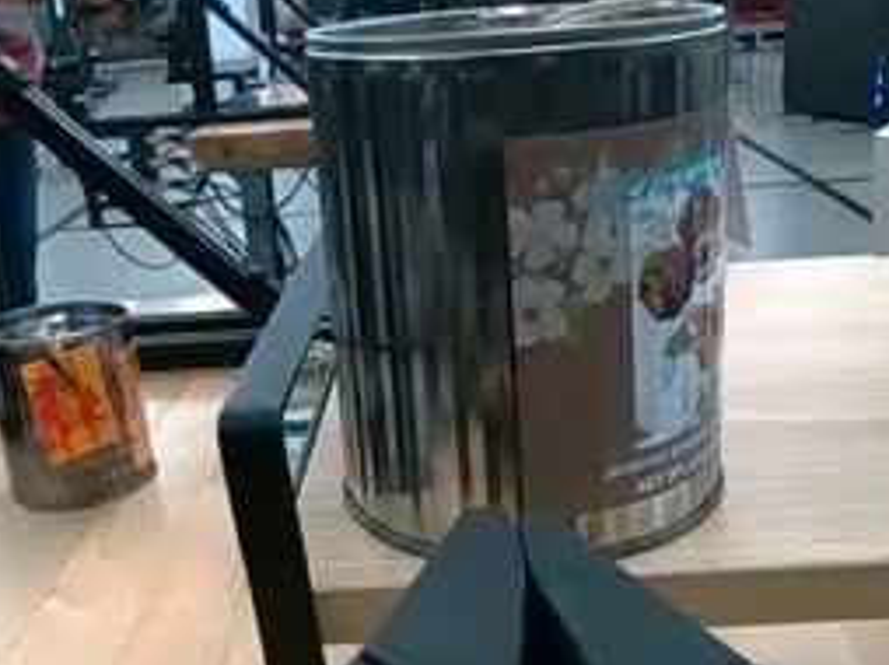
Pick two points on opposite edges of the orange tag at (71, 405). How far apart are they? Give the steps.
Real size ~ 4.8 cm
Edges: (59, 357), (84, 452)
Size in the image = sqrt((84 - 59)**2 + (452 - 357)**2) = 98 px
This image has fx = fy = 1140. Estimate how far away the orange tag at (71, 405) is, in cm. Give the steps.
Depth = focal length * real size / size in the image = 1140 * 4.8 / 98 = 55.8 cm
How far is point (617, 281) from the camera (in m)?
0.179
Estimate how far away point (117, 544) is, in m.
0.539
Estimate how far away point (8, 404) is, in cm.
55.4
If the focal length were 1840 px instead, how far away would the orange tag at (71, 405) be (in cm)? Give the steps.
Depth = focal length * real size / size in the image = 1840 * 4.8 / 98 = 90.1 cm
